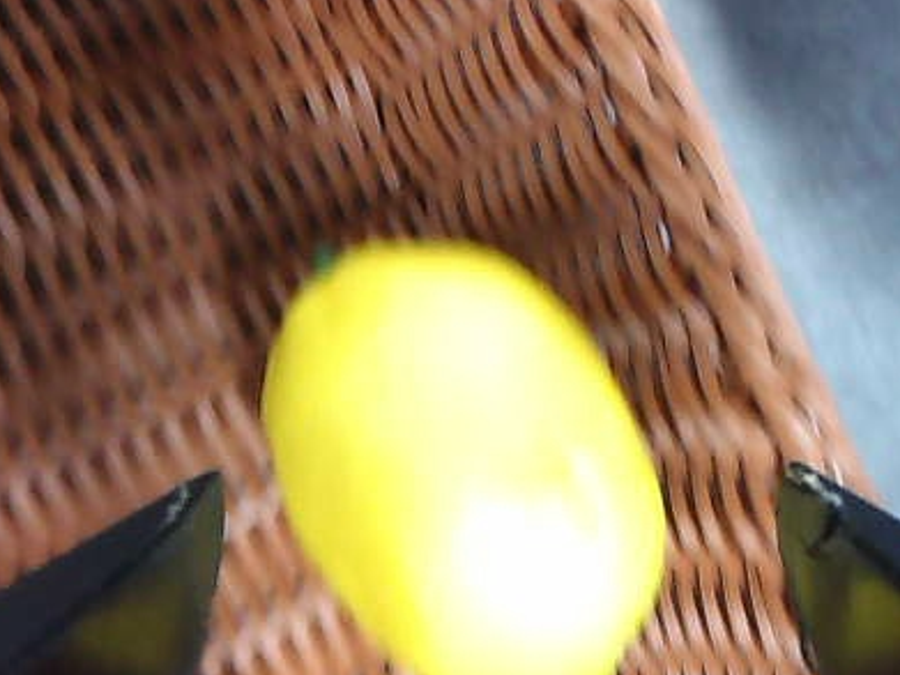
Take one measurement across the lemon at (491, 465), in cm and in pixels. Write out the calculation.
True size ≈ 5.6 cm
Edge pixels: (308, 558), (625, 399)
Apparent size = √((625 - 308)² + (558 - 399)²) = 355 px
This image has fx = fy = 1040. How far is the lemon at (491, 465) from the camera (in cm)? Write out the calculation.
Depth = focal length · true size / apparent size = 1040 · 5.6 / 355 = 16.4 cm
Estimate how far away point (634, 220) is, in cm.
17.9
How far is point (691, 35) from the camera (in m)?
0.243
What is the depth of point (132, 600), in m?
0.103
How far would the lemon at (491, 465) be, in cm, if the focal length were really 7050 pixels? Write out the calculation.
Depth = focal length · true size / apparent size = 7050 · 5.6 / 355 = 111.2 cm
